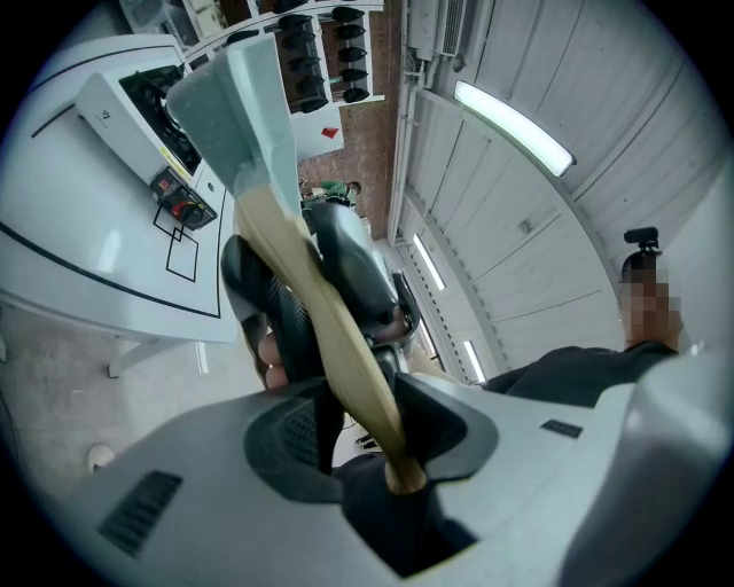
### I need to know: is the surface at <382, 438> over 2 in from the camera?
yes

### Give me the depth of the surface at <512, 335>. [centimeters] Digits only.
195.1

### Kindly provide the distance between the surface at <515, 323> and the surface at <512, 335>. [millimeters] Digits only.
215

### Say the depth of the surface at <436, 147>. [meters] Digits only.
2.003

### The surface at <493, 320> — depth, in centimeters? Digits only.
226.0

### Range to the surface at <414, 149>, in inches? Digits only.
98.0

